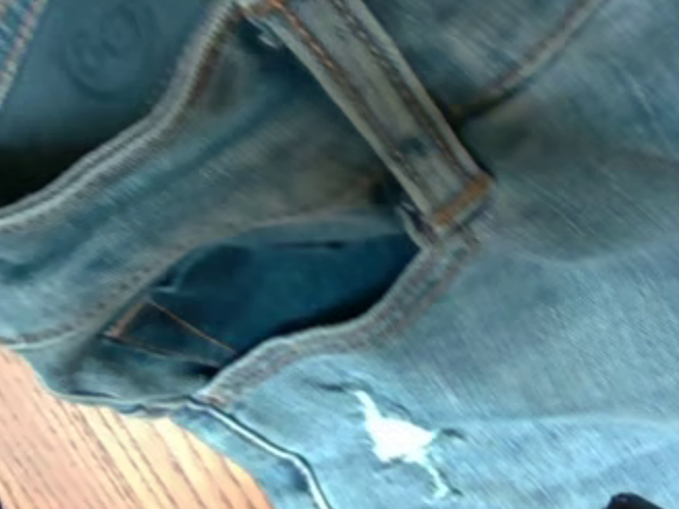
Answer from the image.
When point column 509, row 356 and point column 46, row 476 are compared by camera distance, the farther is point column 46, row 476.
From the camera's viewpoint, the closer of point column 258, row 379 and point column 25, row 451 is point column 258, row 379.
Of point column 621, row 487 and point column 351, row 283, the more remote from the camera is point column 621, row 487.
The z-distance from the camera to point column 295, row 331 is 16.5 cm.
